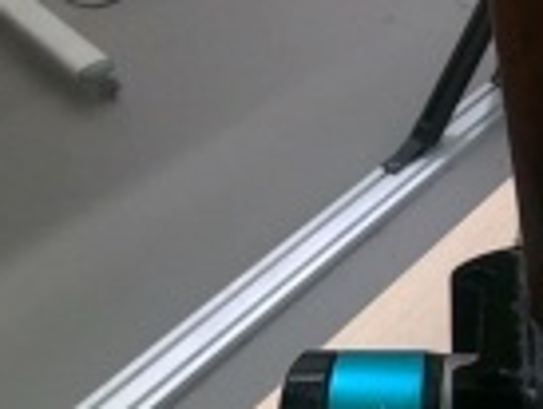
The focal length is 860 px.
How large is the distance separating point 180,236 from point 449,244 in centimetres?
94.1

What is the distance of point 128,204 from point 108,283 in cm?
16.6

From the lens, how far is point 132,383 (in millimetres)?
1254

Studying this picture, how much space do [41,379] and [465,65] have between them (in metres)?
0.808

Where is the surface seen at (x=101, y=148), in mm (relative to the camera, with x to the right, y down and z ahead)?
(-277, -92, 1631)

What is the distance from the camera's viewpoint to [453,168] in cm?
146.4

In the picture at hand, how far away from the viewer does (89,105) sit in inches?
67.62

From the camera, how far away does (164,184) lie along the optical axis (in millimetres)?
1545

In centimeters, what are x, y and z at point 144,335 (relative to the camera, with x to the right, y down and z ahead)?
(-17.4, 19.2, 132.6)

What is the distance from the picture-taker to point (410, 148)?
58.18 inches

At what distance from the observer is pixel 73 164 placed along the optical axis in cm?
160.7

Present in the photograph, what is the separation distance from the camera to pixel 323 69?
1.710m

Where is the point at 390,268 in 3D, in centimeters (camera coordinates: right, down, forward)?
(18.6, 9.8, 133.8)

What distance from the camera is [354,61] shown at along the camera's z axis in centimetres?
171.8

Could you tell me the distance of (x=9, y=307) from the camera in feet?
4.605
